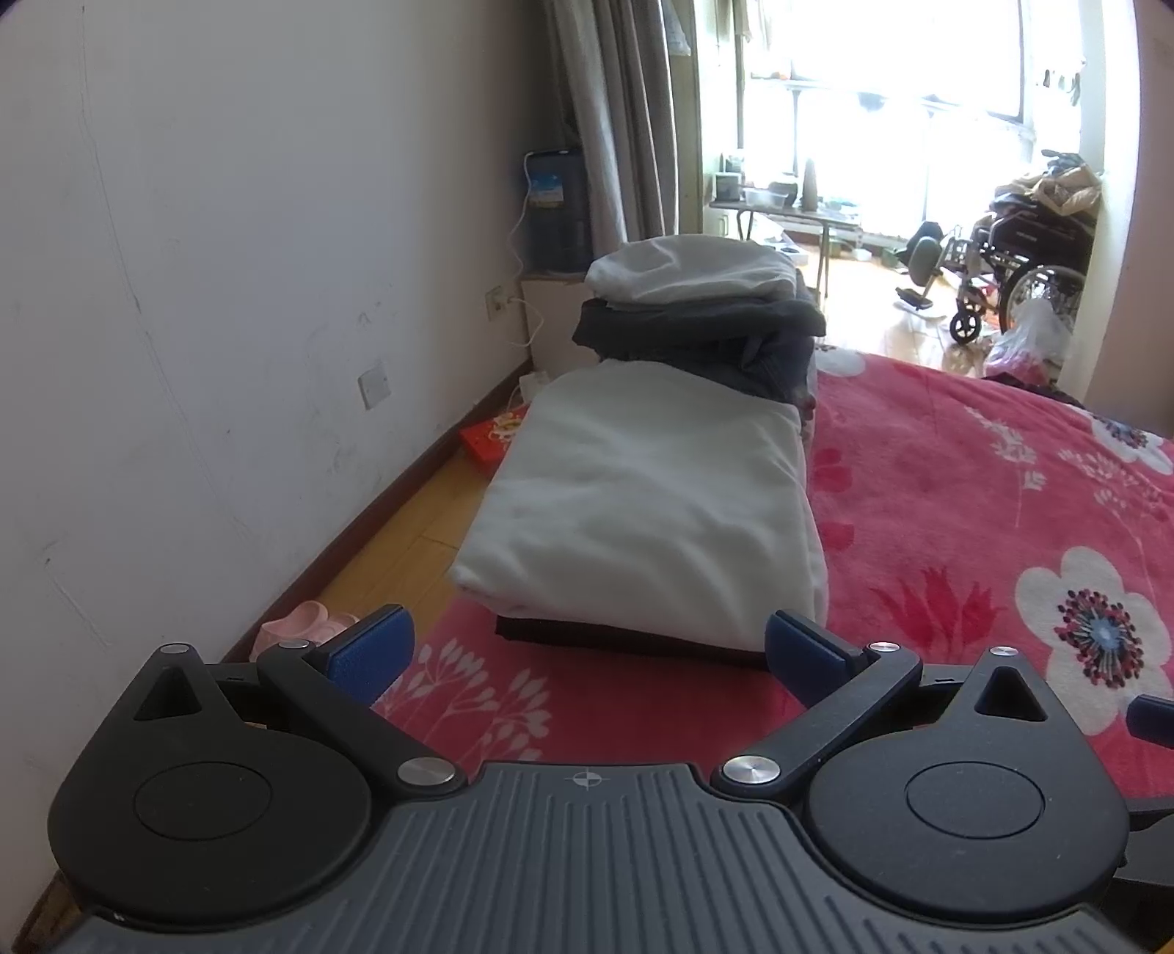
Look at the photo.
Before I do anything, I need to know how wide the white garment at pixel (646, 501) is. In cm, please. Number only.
24.1
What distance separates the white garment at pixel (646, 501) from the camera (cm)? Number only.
37.9
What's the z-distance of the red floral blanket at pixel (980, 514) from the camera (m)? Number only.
0.506
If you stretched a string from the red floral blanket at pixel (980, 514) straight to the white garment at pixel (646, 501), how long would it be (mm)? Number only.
411
